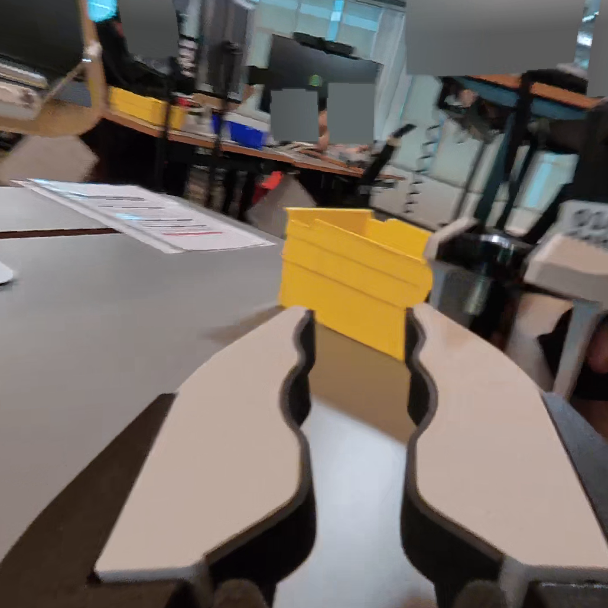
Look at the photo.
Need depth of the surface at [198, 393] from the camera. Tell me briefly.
The surface at [198, 393] sits about 0.10 m away.

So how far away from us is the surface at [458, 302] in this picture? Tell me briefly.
Roughly 0.17 m from the viewpoint.

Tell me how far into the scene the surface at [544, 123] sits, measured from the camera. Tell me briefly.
Somewhere near 1.97 m.

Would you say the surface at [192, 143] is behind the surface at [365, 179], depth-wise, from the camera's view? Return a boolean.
False

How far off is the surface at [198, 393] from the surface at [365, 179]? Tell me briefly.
I'd say 3.99 m.

